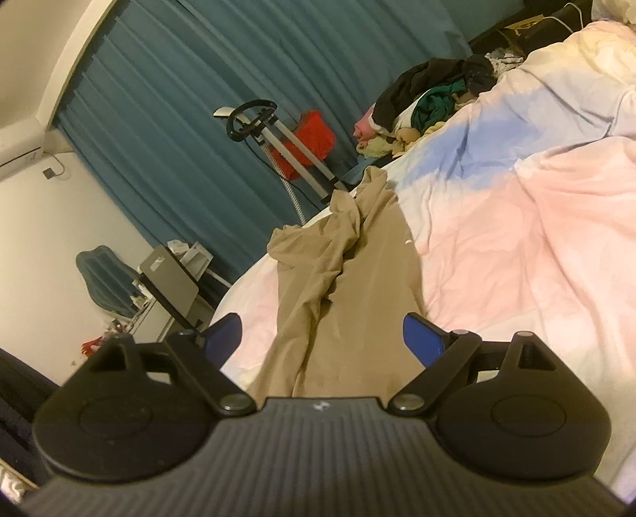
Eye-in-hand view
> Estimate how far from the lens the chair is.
141.9 cm
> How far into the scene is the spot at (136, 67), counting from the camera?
135.6 cm
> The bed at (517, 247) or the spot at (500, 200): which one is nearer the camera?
The bed at (517, 247)
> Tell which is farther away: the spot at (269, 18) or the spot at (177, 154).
The spot at (177, 154)
